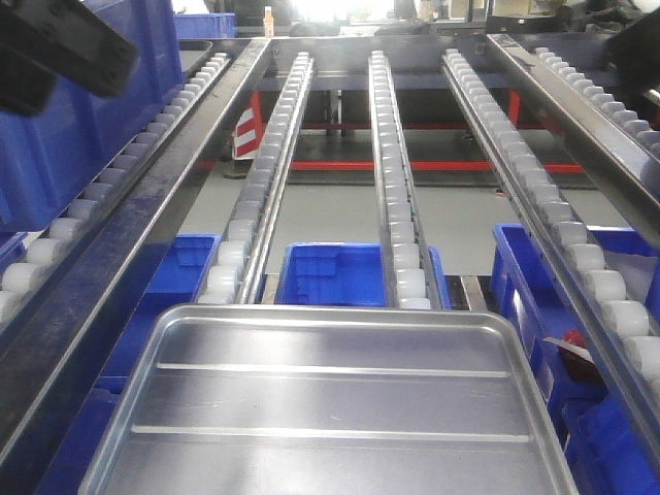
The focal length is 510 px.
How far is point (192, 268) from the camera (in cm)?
117.0
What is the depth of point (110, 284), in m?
0.36
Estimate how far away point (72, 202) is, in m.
0.51
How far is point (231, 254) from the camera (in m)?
0.44
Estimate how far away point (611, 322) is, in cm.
36.7
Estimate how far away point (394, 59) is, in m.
1.05
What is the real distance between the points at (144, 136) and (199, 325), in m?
0.41
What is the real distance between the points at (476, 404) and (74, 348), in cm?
24.3
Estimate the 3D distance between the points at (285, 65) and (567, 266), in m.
0.81
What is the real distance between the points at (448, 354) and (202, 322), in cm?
16.6
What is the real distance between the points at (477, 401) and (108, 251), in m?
0.29
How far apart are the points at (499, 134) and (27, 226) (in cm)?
55.3
